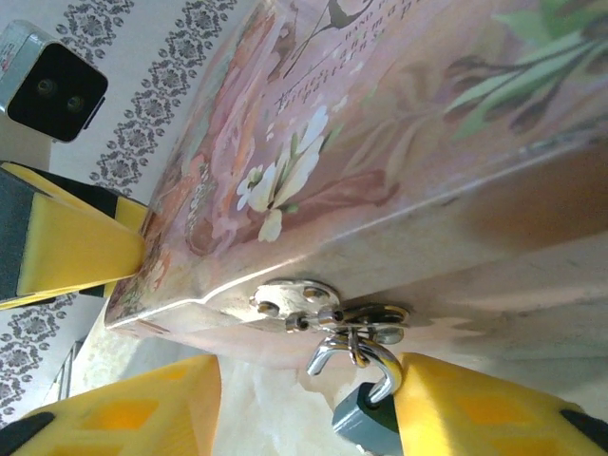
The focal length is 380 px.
Comparing the surface at <445, 313> and the surface at <259, 109>, the more distant object is the surface at <259, 109>.
Between the surface at <107, 429> and the surface at <265, 408>, the one closer to the camera is the surface at <107, 429>.
From where the picture was taken, the surface at <28, 44> is about 6.5 in away.
The distance between the lens and the surface at <205, 43> is 26.1 in.
From the viewpoint of this photo, the surface at <2, 257> is 4.7 in away.
The direct distance between the surface at <265, 408> and the surface at <259, 109> works out to 5.7 in.
